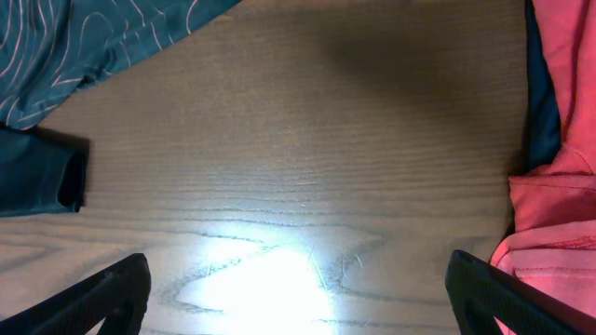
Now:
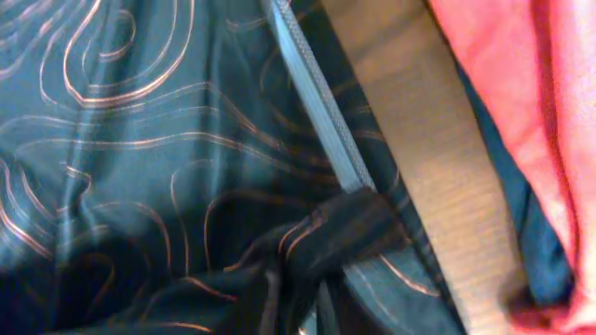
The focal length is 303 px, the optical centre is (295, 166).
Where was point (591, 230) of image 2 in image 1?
[583, 111]
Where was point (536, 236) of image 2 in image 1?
[546, 120]
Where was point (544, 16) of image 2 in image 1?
out of view
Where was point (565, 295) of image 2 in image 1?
[553, 157]
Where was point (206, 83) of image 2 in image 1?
out of view
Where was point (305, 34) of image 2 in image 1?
out of view
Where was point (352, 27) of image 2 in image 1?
out of view
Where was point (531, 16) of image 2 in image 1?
out of view
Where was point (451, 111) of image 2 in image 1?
[512, 38]
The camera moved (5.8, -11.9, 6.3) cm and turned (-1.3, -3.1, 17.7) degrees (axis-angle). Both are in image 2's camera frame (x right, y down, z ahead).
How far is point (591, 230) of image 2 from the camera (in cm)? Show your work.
Match in image 1: (583, 111)
Lens distortion: small
With the camera's turn undone = (583, 111) rotated by (1.3, 3.1, -17.7) degrees = (584, 8)
Parallax in y = 8 - 230 = -222 px
Pixels from centre = 8 - 166 = -158 px
Depth = (focal length * move down - pixels from centre * move ahead) / parallax = (303 * (-11.9) - (-158) * 6.3) / (-222) = (-3605.7 - (-995.4)) / (-222) = -2610.3 / (-222) = 11.8 cm
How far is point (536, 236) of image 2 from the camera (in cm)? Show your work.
Match in image 1: (546, 120)
Lens distortion: small
With the camera's turn undone = (546, 120) rotated by (1.3, 3.1, -17.7) degrees = (548, 30)
Parallax in y = 30 - 236 = -206 px
Pixels from centre = 30 - 166 = -136 px
Depth = (focal length * move down - pixels from centre * move ahead) / parallax = (303 * (-11.9) - (-136) * 6.3) / (-206) = (-3605.7 - (-856.8)) / (-206) = -2748.9 / (-206) = 13.3 cm
